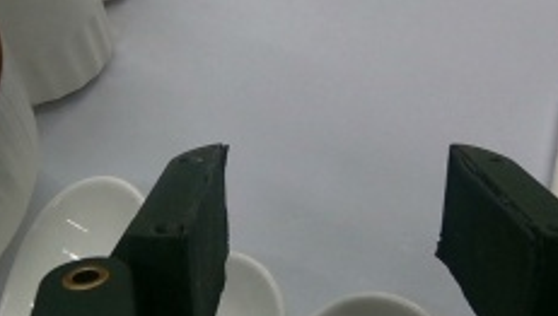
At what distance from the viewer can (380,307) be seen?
0.432 feet

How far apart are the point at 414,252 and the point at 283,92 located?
0.08 m

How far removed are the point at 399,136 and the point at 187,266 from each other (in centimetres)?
13.5

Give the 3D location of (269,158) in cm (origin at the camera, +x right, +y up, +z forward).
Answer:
(-0.3, 0.0, 19.0)

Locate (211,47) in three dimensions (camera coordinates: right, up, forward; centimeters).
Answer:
(-2.9, 4.9, 23.0)

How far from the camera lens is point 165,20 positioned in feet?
0.80

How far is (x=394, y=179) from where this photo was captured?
0.18 meters

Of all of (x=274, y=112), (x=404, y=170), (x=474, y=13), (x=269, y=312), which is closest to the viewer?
(x=269, y=312)

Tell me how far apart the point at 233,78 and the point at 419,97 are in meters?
0.07

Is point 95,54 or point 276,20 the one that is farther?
point 276,20

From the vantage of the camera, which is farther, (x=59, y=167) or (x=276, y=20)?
(x=276, y=20)

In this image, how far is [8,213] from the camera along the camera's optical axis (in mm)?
138

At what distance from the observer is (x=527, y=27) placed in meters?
0.23

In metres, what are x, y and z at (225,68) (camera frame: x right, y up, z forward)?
(-0.022, 0.038, 0.221)

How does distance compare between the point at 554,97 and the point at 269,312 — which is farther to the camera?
the point at 554,97

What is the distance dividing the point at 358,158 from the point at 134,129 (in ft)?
0.28

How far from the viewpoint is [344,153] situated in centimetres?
19.0

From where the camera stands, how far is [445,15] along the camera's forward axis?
0.23m

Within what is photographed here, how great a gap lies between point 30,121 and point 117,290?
0.10m

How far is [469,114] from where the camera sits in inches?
7.76

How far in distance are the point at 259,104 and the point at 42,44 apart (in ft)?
0.27

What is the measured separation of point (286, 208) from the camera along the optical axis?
0.18 metres

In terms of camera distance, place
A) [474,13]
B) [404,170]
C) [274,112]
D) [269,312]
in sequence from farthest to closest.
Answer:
[474,13], [274,112], [404,170], [269,312]
